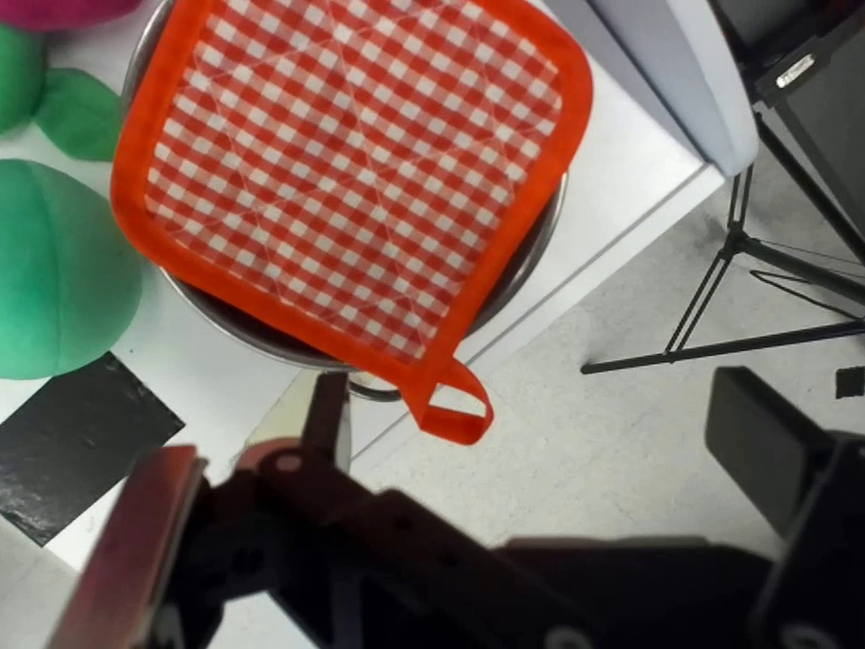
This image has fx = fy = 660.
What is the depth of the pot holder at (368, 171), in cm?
17.6
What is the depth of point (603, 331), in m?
1.234
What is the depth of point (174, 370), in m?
0.260
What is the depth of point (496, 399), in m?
1.274
